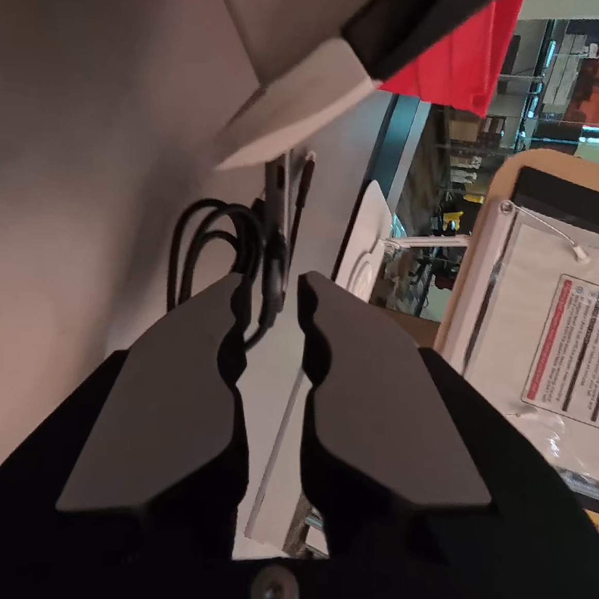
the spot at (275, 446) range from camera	436mm
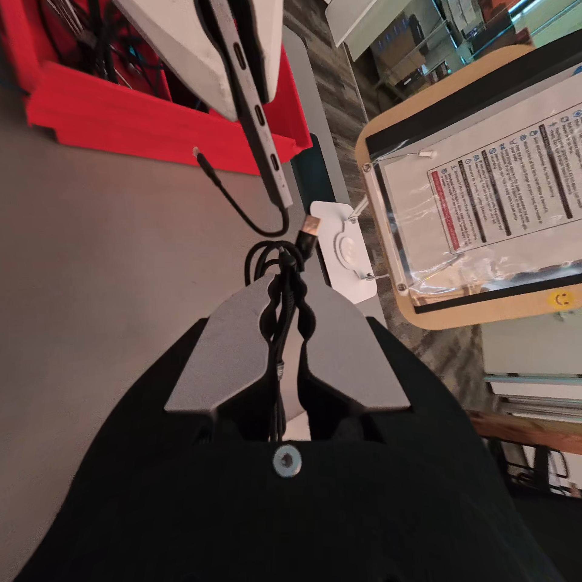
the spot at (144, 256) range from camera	275mm
